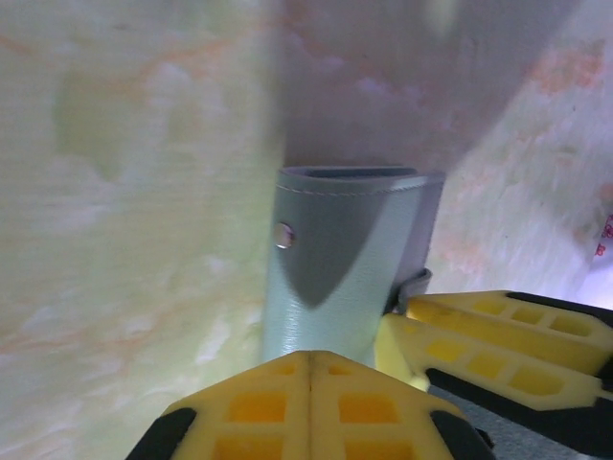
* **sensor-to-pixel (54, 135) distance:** 7 centimeters
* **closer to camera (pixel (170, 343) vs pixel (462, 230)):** pixel (170, 343)
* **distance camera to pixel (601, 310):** 12 centimeters
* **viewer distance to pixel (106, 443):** 9 centimeters
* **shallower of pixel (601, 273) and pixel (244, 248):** pixel (244, 248)
